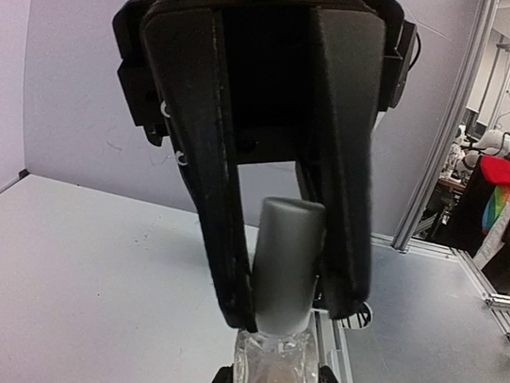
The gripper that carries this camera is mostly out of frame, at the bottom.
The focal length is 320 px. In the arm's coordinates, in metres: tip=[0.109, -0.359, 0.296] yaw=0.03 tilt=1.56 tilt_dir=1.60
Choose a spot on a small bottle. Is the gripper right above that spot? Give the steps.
Small bottle: pixel (276, 364)
Where the gripper would land: (278, 377)
Error right in the image ~ -0.005 m
Error up in the image ~ -0.012 m (measured parallel to the ground, though from here the point appears above the landing spot)
Image right, in the arm's axes = (cos(yaw), sin(yaw)) = (cos(0.03), sin(0.03)) = (1.000, 0.030)
Image up, in the arm's axes = (-sin(yaw), cos(yaw)) = (-0.030, 1.000)
Move = error right * image right + error up * image up = -0.005 * (1.000, 0.030) + (-0.012) * (-0.030, 1.000) = (-0.005, -0.012) m
Target = tip + move = (0.109, -0.359) + (-0.005, -0.012) = (0.104, -0.371) m
Length of the move = sqrt((-0.005)**2 + (-0.012)**2) = 0.013 m
Lined up (within 0.02 m)? 0.013 < 0.02, so yes
